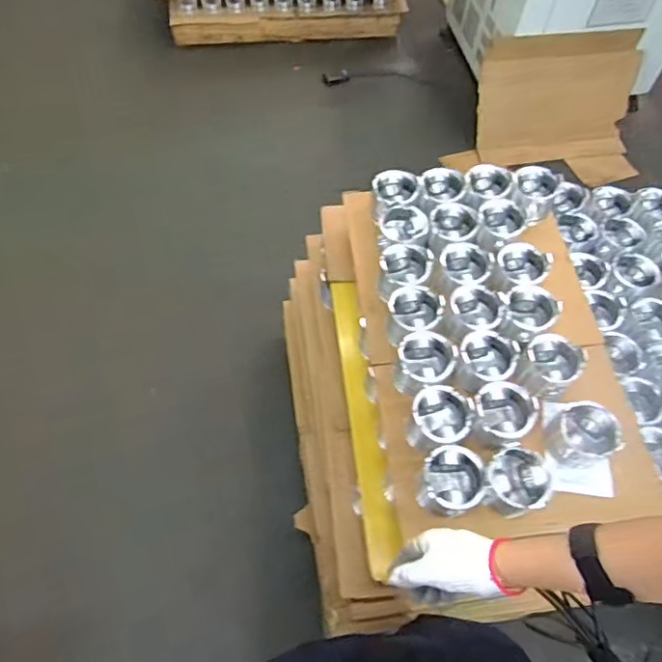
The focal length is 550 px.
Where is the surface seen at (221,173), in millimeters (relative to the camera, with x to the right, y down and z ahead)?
(-439, -631, 2171)

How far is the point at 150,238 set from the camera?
6.882 feet

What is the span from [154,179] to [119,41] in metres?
0.679

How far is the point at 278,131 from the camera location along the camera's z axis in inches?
88.47

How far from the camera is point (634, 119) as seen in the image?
2404mm

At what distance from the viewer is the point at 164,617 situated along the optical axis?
195.8 centimetres

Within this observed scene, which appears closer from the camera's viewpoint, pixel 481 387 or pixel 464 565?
pixel 464 565

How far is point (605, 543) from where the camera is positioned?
1.776ft

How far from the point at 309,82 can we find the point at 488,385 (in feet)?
6.318

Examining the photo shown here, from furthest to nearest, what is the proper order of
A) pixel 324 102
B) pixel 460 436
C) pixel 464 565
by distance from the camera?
pixel 324 102 → pixel 460 436 → pixel 464 565

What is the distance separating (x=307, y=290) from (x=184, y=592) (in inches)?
53.21

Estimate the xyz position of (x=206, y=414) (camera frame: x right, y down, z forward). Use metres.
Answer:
(-0.492, 0.330, 2.153)

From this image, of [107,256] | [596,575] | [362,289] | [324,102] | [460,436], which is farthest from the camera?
[324,102]

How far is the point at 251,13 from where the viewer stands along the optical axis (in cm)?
244.5

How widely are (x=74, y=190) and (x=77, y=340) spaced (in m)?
0.557

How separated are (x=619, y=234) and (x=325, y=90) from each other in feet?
5.109

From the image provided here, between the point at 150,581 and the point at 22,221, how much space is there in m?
1.387

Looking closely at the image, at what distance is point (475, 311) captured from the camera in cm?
101.5

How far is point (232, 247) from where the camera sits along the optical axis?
7.070 ft

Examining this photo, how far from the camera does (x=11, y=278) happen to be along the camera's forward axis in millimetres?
1899

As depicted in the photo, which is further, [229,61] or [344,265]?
[229,61]

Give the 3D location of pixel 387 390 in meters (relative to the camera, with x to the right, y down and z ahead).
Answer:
(0.100, 0.106, 0.980)

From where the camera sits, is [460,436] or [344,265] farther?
[344,265]
